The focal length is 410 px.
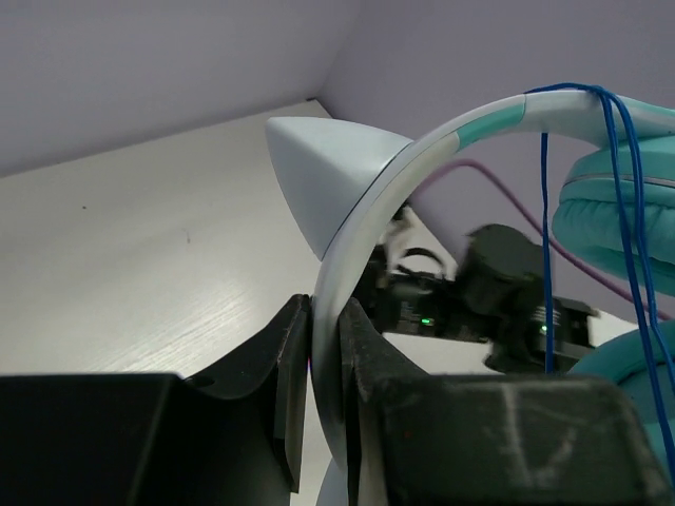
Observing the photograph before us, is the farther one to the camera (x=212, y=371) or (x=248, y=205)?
(x=248, y=205)

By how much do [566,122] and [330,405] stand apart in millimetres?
117

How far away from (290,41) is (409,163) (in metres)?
0.715

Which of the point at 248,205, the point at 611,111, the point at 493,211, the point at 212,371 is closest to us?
the point at 212,371

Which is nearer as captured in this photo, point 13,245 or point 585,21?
point 13,245

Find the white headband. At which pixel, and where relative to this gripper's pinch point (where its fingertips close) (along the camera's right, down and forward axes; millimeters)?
(380, 200), offset (18, -34, -24)

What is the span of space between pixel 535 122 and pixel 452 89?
682 mm

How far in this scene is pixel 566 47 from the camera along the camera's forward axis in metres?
0.609

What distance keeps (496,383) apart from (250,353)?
0.223 ft

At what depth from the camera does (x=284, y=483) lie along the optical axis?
0.281ft

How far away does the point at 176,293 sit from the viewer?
0.573 meters

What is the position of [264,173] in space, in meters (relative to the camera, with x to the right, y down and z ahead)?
(-0.140, -0.156, 0.755)

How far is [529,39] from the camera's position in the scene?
636 mm

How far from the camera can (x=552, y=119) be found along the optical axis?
0.132 metres

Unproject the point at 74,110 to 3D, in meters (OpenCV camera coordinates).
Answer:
(-0.356, -0.199, 0.546)

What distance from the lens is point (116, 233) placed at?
57.6 centimetres

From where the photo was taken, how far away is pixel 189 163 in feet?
2.269

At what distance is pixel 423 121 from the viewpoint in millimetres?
810
